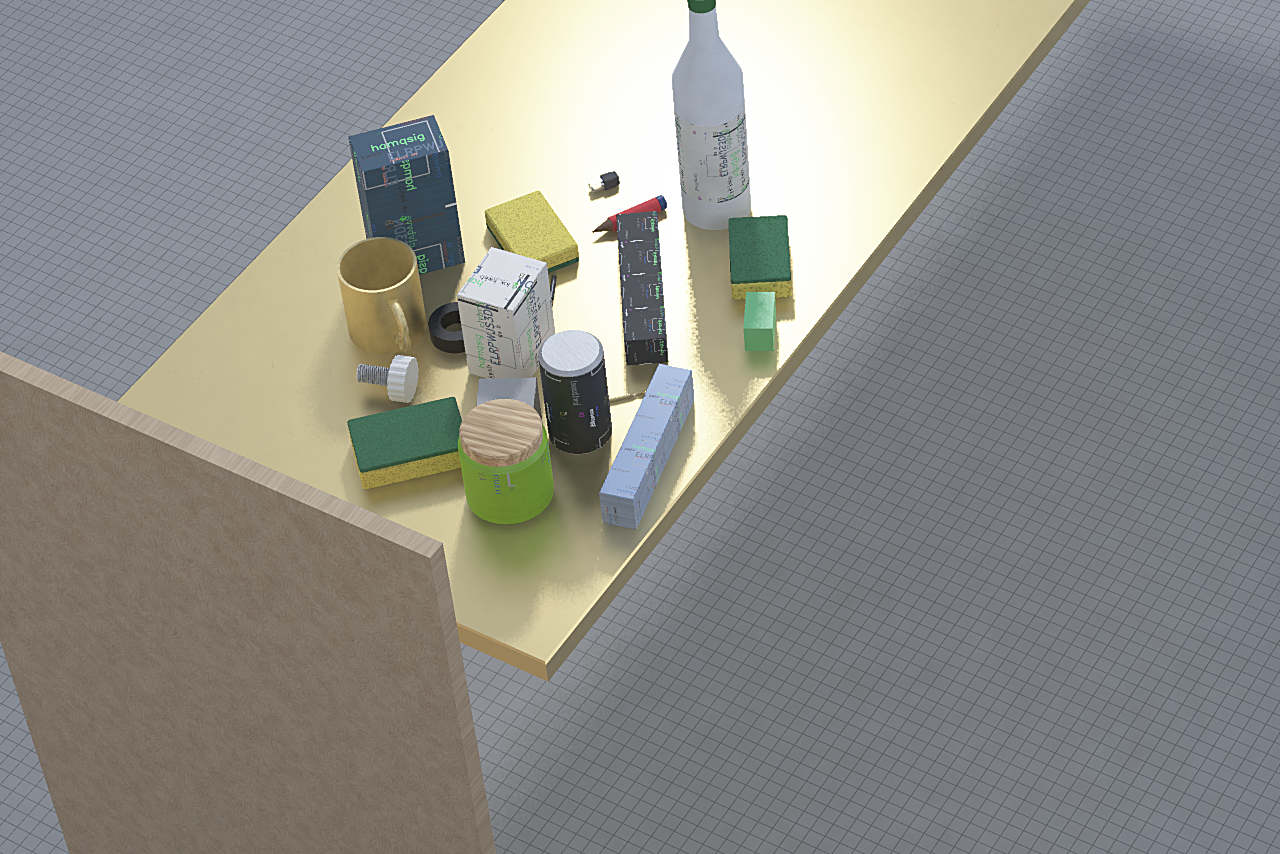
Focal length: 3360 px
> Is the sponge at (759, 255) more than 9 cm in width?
no
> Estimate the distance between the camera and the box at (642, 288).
354 cm
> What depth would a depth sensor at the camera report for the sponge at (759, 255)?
357 cm
